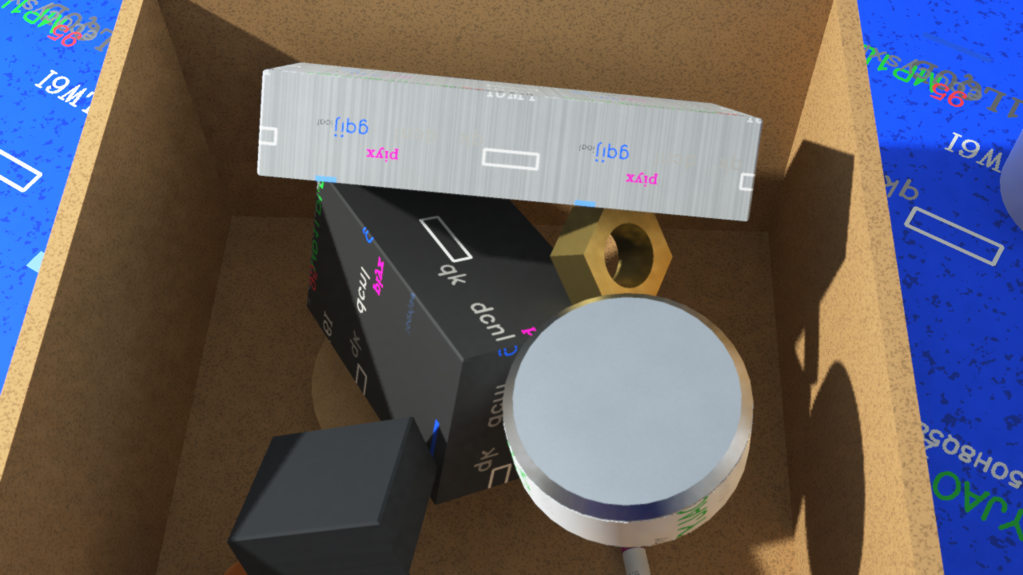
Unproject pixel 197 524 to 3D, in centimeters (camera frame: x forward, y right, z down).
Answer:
(55.2, -14.2, 10.8)

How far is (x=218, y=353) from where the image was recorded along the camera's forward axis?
601 millimetres

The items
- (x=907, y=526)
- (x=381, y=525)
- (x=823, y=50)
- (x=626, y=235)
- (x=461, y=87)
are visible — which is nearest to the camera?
(x=907, y=526)

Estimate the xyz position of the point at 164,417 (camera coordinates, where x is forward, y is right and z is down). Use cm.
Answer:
(54.4, -15.5, 5.8)

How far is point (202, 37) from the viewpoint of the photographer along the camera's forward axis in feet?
1.752

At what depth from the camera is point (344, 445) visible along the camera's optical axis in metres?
0.452

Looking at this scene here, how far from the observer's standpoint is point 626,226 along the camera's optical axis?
46.5cm

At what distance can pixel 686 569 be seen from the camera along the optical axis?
1.763ft

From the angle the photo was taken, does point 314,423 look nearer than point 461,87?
No

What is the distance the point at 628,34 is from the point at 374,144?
14.6cm

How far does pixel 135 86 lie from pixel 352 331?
0.134 metres

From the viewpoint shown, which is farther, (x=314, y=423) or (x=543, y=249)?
(x=314, y=423)

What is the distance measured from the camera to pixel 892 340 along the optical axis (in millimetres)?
407

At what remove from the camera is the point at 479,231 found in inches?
19.51

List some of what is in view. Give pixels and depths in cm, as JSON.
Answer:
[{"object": "block", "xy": [337, 502], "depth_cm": 42.6}]

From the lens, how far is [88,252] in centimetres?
44.9

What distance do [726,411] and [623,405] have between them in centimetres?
3.4

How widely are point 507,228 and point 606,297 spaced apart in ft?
0.271
